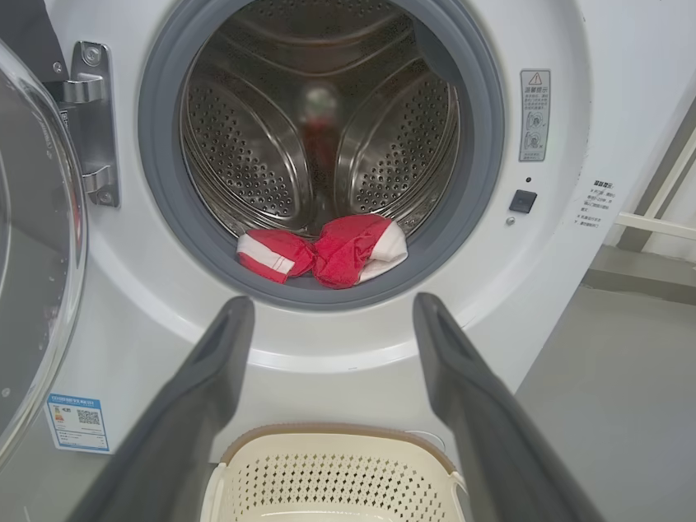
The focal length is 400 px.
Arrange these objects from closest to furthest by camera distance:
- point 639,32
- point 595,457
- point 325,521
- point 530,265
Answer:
point 639,32, point 530,265, point 325,521, point 595,457

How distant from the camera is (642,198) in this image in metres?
1.395

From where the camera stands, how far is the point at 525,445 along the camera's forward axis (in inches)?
2.49

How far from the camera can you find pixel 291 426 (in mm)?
511

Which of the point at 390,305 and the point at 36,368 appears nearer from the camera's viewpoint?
the point at 36,368

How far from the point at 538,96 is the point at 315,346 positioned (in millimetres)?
351

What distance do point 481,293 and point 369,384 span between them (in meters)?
0.176

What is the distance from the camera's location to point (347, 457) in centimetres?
54.0

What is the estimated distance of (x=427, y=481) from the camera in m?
0.528

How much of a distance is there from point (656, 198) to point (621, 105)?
52.85 inches

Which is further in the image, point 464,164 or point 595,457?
point 595,457

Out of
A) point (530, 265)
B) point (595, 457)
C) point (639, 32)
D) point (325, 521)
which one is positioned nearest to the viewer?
point (639, 32)

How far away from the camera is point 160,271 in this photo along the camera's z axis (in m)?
0.422

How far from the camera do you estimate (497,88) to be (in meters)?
0.357

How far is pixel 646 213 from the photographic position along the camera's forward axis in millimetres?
1444

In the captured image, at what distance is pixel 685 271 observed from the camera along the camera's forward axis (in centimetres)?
151.9

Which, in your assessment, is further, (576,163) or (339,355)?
(339,355)

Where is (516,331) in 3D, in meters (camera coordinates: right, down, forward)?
(0.198, 0.084, 0.475)

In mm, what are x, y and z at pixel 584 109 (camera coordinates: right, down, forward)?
(211, -135, 363)

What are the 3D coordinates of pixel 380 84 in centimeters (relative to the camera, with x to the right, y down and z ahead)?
(5.5, -29.5, 67.5)

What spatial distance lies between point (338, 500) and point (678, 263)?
5.508 ft

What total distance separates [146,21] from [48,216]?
0.190m

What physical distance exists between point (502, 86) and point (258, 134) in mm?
477
